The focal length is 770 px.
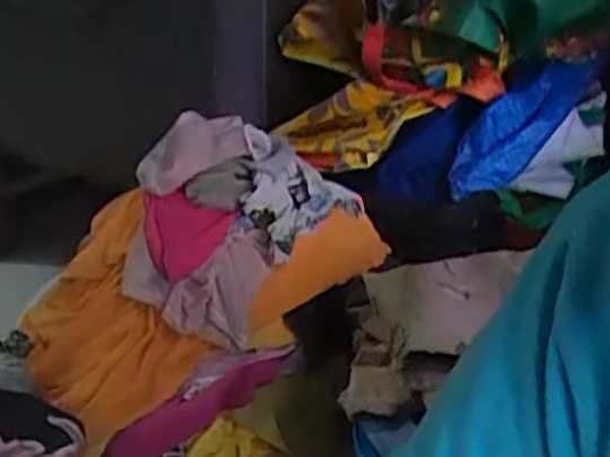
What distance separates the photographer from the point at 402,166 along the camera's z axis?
1.08 metres

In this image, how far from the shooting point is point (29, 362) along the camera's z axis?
3.028 ft

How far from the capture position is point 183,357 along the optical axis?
922 millimetres

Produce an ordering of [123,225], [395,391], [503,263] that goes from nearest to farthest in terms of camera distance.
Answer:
[395,391] < [503,263] < [123,225]

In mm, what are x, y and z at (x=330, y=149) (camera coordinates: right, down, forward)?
(38, -116, 1131)

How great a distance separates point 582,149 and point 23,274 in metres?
1.20

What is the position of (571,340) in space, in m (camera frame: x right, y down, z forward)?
(0.089, 0.037, 0.257)

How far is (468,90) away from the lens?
108.8 cm

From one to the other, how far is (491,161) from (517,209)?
0.14 m

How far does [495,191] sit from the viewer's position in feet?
3.80

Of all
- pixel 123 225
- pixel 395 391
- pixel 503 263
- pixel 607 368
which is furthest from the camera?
pixel 123 225

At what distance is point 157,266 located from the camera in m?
0.92

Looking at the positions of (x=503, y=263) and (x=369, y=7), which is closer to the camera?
(x=503, y=263)

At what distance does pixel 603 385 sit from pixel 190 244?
0.71m

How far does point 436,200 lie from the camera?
1.07 meters

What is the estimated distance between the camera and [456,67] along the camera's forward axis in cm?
105.0

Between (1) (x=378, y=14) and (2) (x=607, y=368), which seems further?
(1) (x=378, y=14)

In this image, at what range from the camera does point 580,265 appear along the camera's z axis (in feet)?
0.86

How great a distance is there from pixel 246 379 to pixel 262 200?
20.8 centimetres

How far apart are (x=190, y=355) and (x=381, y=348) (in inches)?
9.66

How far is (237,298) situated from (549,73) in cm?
55.3

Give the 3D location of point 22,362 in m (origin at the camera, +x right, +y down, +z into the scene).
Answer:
(-0.337, 0.160, 0.924)

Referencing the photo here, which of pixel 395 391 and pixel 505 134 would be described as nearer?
pixel 395 391
